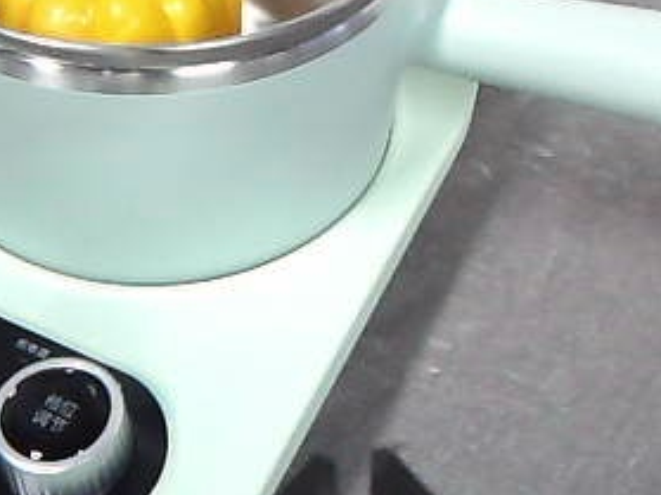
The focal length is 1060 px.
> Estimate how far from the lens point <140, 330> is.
30.5 centimetres
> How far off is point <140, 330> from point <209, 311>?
2.0 centimetres
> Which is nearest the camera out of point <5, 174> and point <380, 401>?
Point <5, 174>
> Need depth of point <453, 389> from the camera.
36.5 centimetres
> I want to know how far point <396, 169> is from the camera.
35.0 centimetres
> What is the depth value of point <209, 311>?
31.0 centimetres
